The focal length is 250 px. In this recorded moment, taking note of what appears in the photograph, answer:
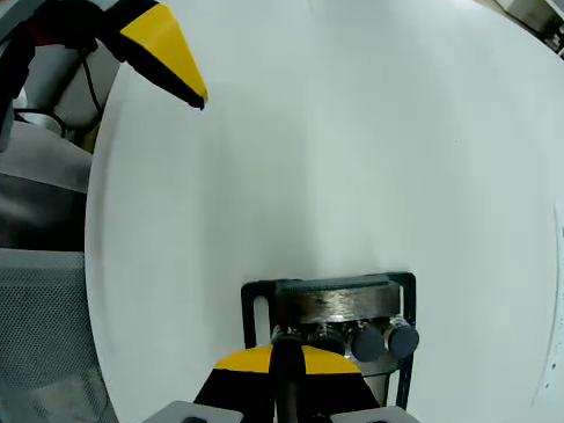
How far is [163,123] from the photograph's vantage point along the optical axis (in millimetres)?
218

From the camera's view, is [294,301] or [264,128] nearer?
[294,301]

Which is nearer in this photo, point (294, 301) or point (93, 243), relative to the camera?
point (294, 301)

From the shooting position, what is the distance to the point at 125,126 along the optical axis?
223 millimetres

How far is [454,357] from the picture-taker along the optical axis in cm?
15.8

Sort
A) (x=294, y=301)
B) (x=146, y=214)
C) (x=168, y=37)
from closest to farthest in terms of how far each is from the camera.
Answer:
(x=168, y=37) < (x=294, y=301) < (x=146, y=214)

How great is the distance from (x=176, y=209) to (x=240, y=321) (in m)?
0.11

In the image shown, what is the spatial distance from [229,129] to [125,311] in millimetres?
199

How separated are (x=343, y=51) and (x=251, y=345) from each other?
0.971 feet

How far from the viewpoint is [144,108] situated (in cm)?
22.5

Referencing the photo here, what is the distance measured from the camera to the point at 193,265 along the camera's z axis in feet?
0.63

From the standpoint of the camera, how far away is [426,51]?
0.22 meters

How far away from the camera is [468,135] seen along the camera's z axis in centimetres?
19.4

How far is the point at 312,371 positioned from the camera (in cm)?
7.6

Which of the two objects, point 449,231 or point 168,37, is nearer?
point 168,37

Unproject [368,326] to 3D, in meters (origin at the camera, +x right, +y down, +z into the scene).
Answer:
(0.050, 0.065, 0.123)

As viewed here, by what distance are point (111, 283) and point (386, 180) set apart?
273 millimetres

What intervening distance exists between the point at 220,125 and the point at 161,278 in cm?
14.7

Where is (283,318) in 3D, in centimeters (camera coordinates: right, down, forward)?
(0.1, 6.3, 13.6)

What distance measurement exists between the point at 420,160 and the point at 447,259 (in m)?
0.09

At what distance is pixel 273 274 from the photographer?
0.607ft

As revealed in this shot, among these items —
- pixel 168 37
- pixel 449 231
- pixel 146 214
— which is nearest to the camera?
pixel 168 37

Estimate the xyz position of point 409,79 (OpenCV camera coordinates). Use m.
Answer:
(0.134, -0.143, 0.209)
